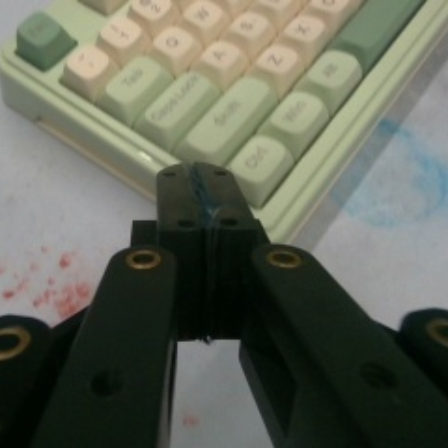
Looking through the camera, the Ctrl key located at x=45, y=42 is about 15.8 cm away.
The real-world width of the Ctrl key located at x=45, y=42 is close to 2.0 cm.
